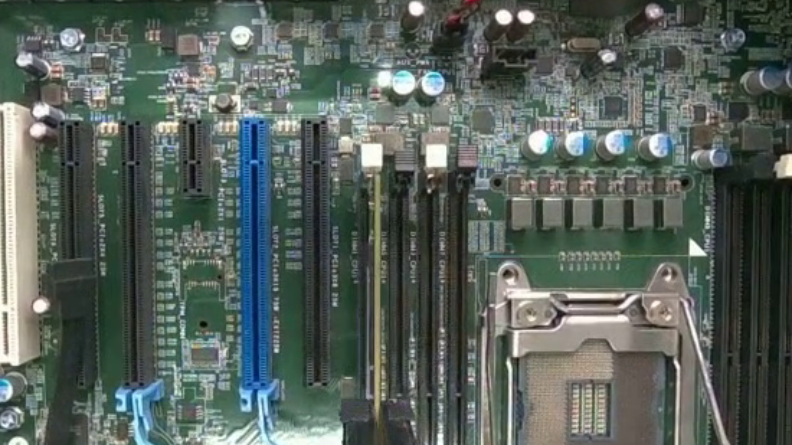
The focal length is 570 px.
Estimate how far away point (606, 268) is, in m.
0.20
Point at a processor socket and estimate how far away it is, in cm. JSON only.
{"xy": [589, 389], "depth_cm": 19.8}
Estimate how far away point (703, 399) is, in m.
0.20
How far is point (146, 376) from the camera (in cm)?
19.2
